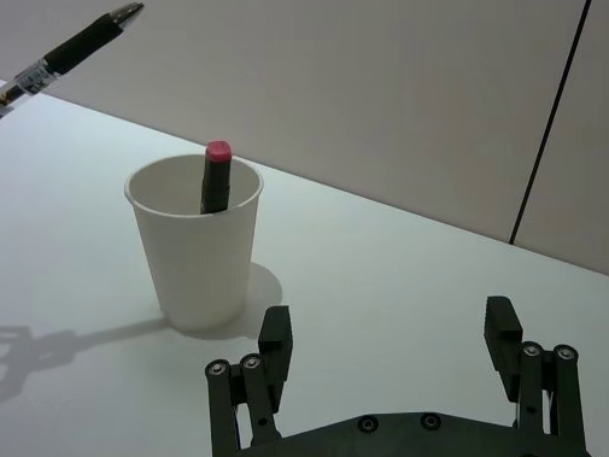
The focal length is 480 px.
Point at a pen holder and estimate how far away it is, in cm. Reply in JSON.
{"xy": [193, 241], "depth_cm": 29.8}
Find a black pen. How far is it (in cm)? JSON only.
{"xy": [68, 48], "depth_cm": 24.0}
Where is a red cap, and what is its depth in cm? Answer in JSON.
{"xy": [218, 150], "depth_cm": 27.0}
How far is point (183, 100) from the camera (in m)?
0.590
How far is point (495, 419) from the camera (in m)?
0.324
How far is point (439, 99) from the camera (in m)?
0.465
